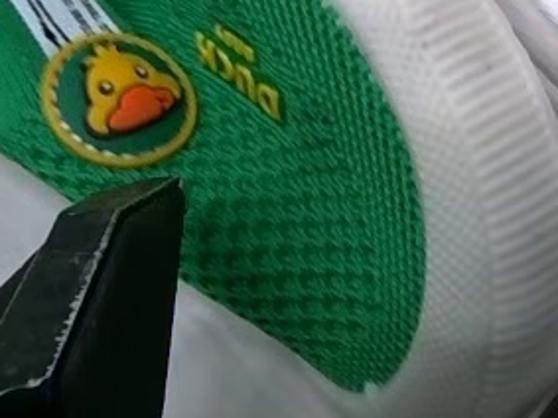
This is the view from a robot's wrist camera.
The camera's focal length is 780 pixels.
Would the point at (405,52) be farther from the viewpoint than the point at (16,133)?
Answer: No.
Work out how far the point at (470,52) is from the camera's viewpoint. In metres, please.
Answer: Approximately 0.10 metres.
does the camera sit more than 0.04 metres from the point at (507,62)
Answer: Yes.
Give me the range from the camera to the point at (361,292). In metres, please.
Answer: 0.11 metres from the camera.
